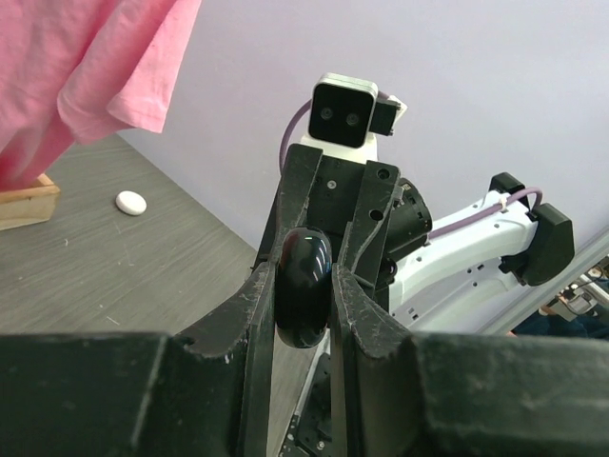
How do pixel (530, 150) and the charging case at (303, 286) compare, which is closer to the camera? The charging case at (303, 286)
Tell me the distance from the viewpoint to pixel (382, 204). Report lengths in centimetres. 22.1 cm
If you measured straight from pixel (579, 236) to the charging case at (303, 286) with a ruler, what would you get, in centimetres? 77.4 cm
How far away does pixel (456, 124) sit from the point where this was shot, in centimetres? 70.0 cm
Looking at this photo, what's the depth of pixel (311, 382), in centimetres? 59.2 cm
